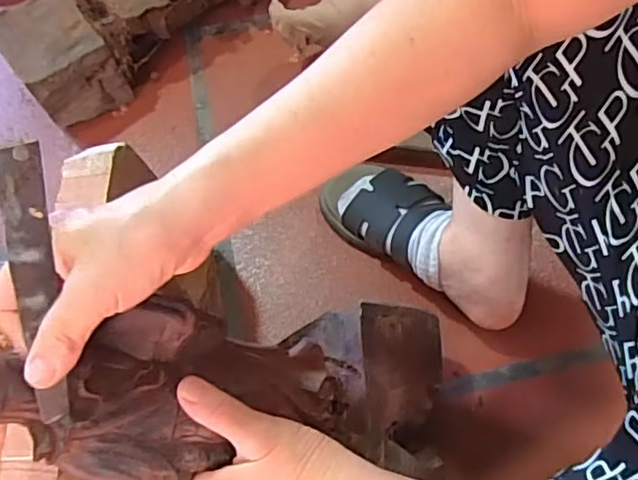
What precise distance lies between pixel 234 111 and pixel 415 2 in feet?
1.54

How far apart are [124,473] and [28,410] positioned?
2.54 inches

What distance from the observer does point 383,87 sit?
0.965 ft

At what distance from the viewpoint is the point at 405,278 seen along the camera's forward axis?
62.2 cm

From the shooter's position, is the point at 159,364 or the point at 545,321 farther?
the point at 545,321

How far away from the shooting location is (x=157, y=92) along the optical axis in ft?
2.45

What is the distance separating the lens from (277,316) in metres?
0.63

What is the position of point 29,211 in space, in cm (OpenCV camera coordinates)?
(-13.5, -1.4, 28.1)

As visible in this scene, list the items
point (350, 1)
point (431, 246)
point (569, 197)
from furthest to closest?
point (350, 1)
point (431, 246)
point (569, 197)

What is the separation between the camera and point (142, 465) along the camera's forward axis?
344 mm

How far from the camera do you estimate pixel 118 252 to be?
27.5cm

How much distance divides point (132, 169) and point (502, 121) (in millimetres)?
283

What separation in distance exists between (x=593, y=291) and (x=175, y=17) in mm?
562

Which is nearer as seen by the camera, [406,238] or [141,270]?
[141,270]

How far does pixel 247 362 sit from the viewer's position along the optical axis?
396mm

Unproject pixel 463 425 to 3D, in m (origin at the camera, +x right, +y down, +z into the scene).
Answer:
(0.140, 0.179, 0.563)

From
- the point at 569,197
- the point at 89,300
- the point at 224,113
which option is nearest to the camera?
the point at 89,300

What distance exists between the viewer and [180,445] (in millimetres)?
364

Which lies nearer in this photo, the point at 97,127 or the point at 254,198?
the point at 254,198

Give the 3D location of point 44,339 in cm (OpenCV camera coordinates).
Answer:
(-12.9, 4.7, 28.5)

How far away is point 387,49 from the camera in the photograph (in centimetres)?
29.0

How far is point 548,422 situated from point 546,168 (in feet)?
0.95

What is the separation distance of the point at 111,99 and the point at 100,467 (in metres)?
0.51
